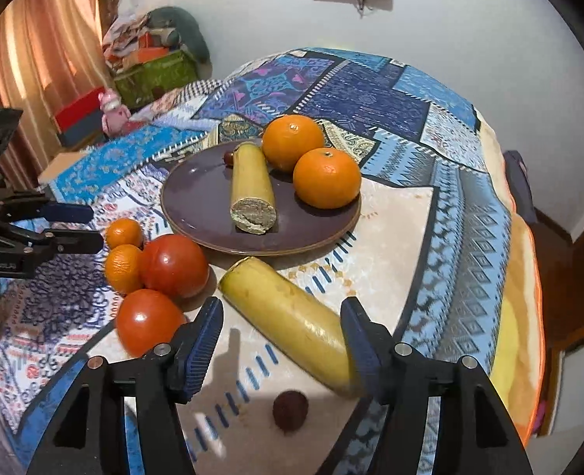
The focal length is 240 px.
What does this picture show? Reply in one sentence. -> Black gripper fingers reach over a patterned patchwork cloth where fruit-like items lie on and around a dark round plate.
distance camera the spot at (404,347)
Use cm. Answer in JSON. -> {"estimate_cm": 7.3}
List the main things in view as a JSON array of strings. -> ["dark round plate", "orange round fruits", "red round fruits", "yellow banana-like items", "small dark oval items", "patchwork cloth", "black gripper fingers"]
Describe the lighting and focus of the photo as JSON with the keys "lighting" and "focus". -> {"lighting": "bright and fairly even", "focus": "mostly sharp on the items in the middle"}
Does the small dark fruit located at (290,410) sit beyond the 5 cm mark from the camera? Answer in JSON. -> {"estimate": true}
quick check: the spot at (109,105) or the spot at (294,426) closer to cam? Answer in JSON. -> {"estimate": "spot at (294,426)"}
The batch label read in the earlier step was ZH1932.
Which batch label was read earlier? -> The batch label read earlier was ZH1932.
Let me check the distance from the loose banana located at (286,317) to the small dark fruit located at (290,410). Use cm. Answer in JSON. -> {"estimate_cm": 5.4}
